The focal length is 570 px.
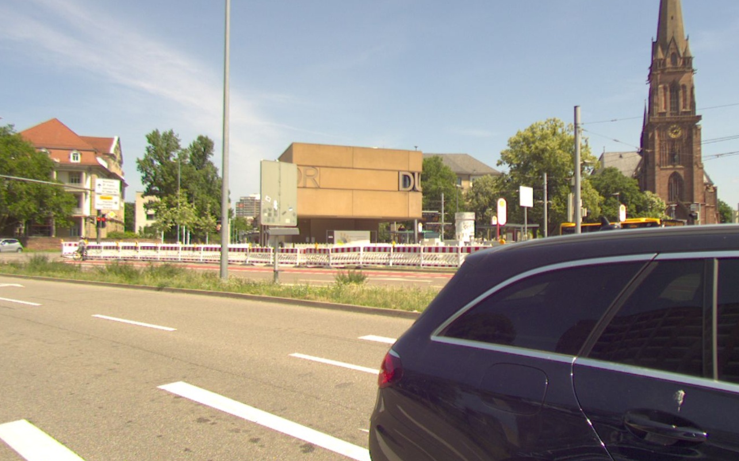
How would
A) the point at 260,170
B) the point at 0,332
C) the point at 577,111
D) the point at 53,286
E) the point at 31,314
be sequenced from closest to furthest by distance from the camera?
the point at 0,332
the point at 31,314
the point at 260,170
the point at 53,286
the point at 577,111

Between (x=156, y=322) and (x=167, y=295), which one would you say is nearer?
(x=156, y=322)

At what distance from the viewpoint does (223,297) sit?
45.5 ft

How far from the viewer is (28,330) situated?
32.4 feet

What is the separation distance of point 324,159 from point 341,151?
4.46 feet

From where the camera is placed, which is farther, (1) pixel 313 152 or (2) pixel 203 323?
(1) pixel 313 152

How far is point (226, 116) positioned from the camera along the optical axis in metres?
16.6

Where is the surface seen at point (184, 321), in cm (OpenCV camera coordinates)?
(-319, 152, 1027)

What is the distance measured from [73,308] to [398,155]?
95.8ft

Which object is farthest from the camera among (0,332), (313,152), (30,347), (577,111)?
(313,152)

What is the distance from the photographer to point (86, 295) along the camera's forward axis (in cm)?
1596

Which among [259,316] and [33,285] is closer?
[259,316]

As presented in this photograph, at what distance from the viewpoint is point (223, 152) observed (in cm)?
1654

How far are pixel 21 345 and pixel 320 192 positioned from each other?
3037 centimetres

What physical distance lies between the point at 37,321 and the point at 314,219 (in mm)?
28686

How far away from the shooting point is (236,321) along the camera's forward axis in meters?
10.2

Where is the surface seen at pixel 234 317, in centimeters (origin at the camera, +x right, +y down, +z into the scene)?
(-244, 151, 1065)

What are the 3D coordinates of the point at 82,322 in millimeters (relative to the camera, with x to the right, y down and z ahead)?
(-4995, 1562, 10575)

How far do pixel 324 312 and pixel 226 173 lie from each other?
7217 mm

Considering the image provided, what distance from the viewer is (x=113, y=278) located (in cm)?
1920

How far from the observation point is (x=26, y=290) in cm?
1804

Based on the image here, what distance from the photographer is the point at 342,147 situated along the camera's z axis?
39.0 m

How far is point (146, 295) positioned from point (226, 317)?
5669 mm
